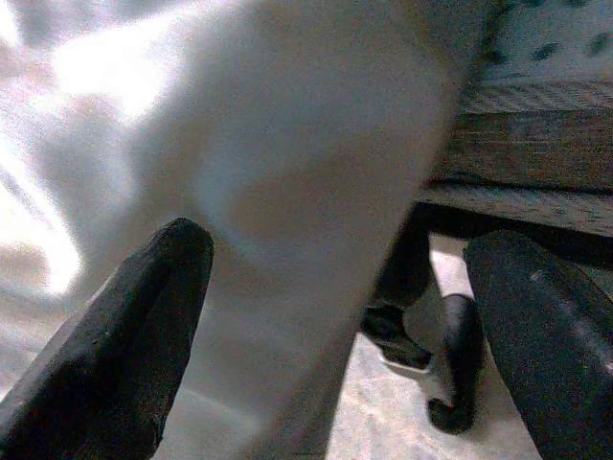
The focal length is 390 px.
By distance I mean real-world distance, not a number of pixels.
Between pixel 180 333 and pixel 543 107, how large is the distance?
0.141 meters

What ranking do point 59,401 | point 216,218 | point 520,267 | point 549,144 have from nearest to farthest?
1. point 59,401
2. point 520,267
3. point 216,218
4. point 549,144

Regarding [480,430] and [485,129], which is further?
[480,430]

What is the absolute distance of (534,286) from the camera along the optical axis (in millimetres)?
73

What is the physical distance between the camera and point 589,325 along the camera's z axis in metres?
0.063

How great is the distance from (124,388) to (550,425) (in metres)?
0.073

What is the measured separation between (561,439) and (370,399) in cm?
67.0

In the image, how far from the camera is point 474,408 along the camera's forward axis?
0.567 m

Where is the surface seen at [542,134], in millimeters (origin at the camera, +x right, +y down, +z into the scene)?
(89, -35, 147)

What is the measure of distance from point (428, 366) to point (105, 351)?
0.449 m

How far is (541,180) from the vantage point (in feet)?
0.573

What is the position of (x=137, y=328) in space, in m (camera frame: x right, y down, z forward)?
(-0.028, 0.017, 0.063)

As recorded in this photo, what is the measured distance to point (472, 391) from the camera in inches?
21.78

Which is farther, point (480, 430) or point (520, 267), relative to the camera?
point (480, 430)

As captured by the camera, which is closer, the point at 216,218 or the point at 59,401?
the point at 59,401

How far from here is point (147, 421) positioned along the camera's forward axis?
2.65 inches

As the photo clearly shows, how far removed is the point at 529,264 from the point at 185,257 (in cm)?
7.0

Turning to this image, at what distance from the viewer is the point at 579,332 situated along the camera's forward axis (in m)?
0.063

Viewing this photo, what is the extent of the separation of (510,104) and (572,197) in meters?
0.070

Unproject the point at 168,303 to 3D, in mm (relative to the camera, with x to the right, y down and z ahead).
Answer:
(-26, 14, 71)

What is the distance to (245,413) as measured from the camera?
4.56 inches

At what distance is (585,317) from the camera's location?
6.4cm

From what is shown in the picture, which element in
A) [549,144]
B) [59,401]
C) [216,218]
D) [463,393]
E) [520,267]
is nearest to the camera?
[59,401]
